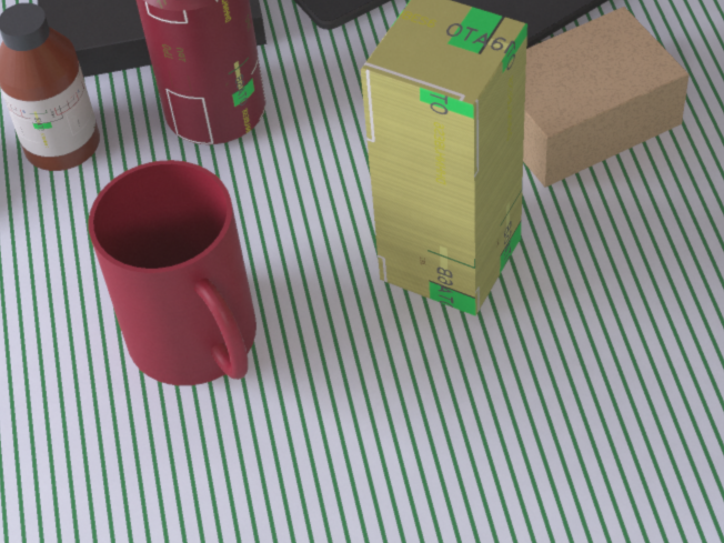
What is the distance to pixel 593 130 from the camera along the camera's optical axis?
0.976 metres

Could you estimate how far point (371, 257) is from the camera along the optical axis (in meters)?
0.971

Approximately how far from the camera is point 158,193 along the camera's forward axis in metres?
0.898

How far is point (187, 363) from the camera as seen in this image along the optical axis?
902 mm

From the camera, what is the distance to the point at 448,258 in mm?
905

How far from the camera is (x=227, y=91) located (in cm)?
99.5

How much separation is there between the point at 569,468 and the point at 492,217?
151 millimetres

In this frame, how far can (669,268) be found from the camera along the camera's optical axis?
0.951 meters

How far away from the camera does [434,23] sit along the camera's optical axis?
2.715 ft

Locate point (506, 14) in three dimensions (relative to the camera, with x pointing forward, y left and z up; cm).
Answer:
(108.2, -10.2, 18.0)

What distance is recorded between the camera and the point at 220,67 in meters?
0.976

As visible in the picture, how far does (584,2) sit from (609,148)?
0.139 metres

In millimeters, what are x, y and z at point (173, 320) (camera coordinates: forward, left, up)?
(867, 106, -28)

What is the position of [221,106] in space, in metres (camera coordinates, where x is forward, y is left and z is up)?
(1.003, 0.092, 0.108)
